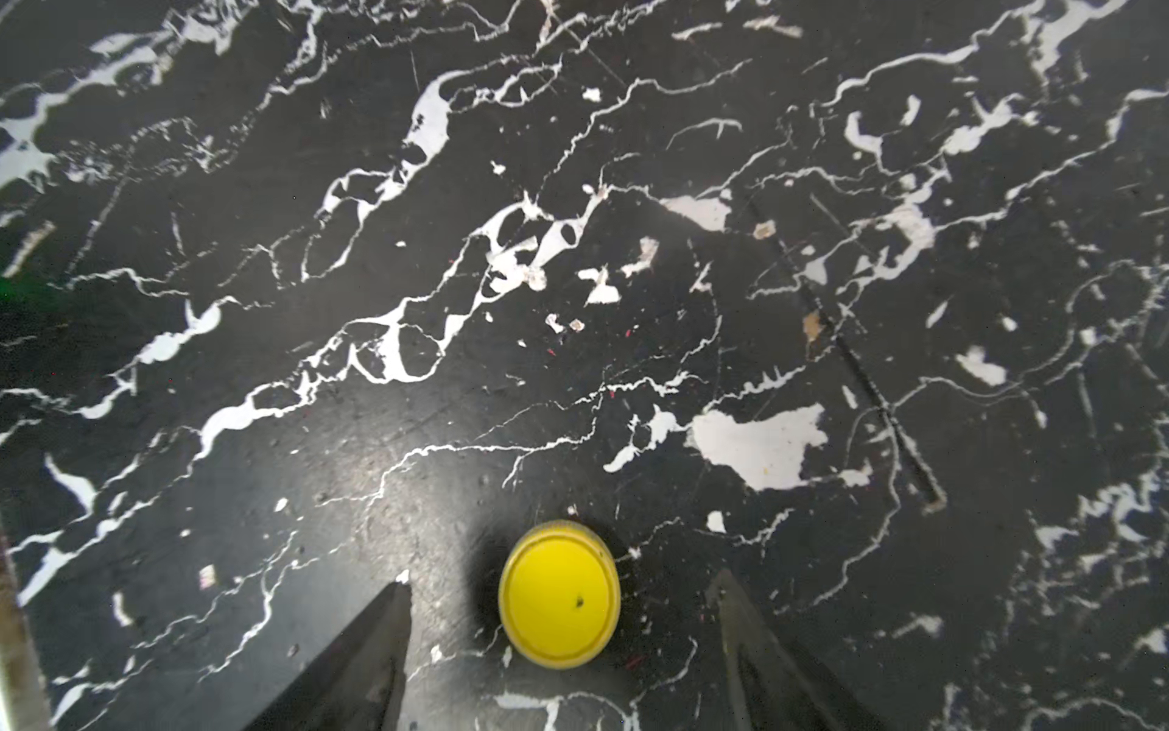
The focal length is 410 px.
The image puts the lid @ (559, 595) at a depth of 10.9 centimeters.
For the lid @ (559, 595), the width is 3.3 centimeters.
